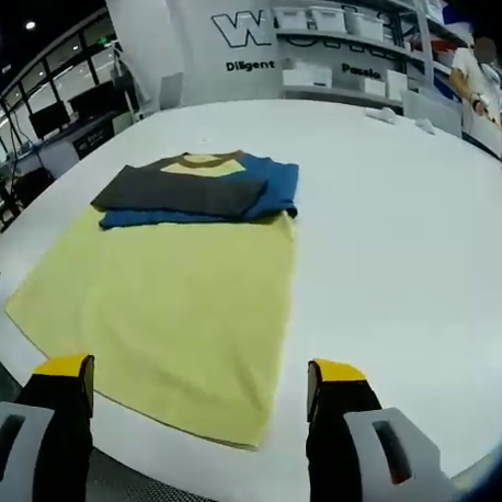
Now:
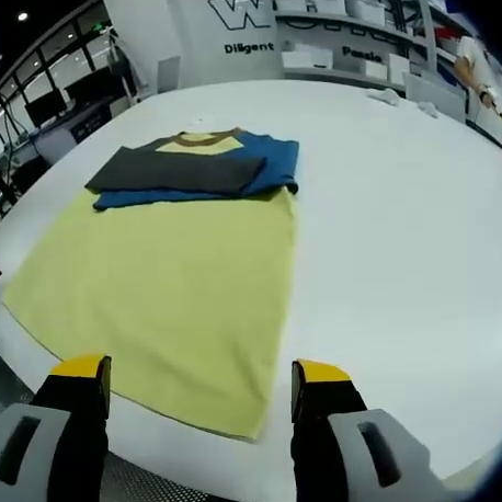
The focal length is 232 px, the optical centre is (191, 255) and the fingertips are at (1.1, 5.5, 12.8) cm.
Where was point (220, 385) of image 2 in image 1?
[223, 397]
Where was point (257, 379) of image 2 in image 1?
[258, 392]
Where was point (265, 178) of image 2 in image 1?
[266, 202]
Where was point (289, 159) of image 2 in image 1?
[290, 183]
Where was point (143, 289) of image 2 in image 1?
[147, 306]
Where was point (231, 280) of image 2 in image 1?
[233, 299]
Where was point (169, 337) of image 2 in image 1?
[173, 351]
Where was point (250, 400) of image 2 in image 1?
[252, 411]
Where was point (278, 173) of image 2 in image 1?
[279, 197]
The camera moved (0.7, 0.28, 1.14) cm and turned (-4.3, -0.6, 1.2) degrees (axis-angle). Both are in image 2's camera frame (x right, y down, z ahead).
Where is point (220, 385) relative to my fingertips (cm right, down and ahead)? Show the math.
Same point in image 1: (223, 397)
Lens distortion: too large to triangulate
Depth by eye ≈ 13.9 cm
Right of the camera ≈ 2.0 cm
Down from the camera ≈ 8.8 cm
Offset = (right, down, depth) - fingertips = (2.0, 8.8, 13.9) - (1.1, 5.5, 12.8) = (0.9, 3.3, 1.1) cm
Between the fingers? no
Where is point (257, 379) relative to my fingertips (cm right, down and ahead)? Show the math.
Same point in image 1: (258, 392)
Lens distortion: too large to triangulate
Depth by eye ≈ 13.5 cm
Right of the camera ≈ 4.4 cm
Down from the camera ≈ 8.4 cm
Offset = (right, down, depth) - fingertips = (4.4, 8.4, 13.5) - (1.1, 5.5, 12.8) = (3.3, 2.9, 0.7) cm
Between the fingers? no
